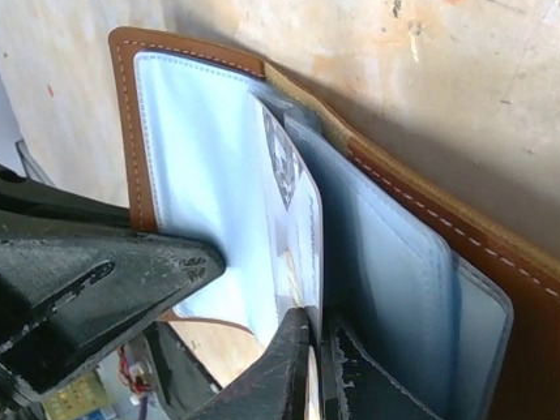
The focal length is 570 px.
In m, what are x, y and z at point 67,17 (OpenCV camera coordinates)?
(-0.102, -0.093, 0.289)

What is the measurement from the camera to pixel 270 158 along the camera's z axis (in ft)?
0.459

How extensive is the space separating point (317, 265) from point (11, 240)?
0.110m

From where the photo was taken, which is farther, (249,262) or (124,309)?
(124,309)

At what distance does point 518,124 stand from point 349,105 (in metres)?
0.042

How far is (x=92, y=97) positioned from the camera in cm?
30.5

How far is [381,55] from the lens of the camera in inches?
4.12

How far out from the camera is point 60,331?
0.663 ft

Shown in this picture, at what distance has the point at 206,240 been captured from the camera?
191 millimetres

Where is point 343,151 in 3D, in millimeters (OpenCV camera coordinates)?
(14, -12, 118)

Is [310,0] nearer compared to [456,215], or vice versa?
[456,215]

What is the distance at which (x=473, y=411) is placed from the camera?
0.097 meters

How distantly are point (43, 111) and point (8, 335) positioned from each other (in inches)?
11.72

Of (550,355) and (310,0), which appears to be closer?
(550,355)

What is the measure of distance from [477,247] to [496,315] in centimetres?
1.2

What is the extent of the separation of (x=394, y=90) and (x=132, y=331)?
0.442 ft

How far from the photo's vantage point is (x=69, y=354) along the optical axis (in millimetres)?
205

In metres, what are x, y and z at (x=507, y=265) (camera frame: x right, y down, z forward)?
(0.037, 0.009, 0.089)

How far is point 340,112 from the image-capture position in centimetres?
12.2

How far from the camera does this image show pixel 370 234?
0.110 metres

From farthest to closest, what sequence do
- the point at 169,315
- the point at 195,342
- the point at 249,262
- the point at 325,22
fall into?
1. the point at 195,342
2. the point at 169,315
3. the point at 249,262
4. the point at 325,22

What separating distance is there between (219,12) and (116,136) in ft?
0.501

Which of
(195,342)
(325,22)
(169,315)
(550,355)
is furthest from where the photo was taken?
(195,342)
